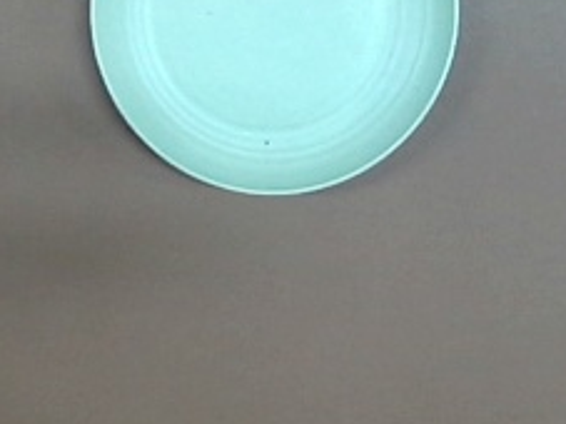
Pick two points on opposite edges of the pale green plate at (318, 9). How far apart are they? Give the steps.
Real span ≈ 22.7 cm
Edges: (91, 9), (457, 9)
Span in the image = 457 − 91 = 366 px
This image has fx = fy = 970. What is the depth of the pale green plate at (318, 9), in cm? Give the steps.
Distance = focal length × real span / span in the image = 970 × 22.7 / 366 = 60.2 cm
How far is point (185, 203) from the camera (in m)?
0.631
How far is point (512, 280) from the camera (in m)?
0.639
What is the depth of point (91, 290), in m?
0.640
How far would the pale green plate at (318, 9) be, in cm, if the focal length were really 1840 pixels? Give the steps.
Distance = focal length × real span / span in the image = 1840 × 22.7 / 366 = 114.1 cm
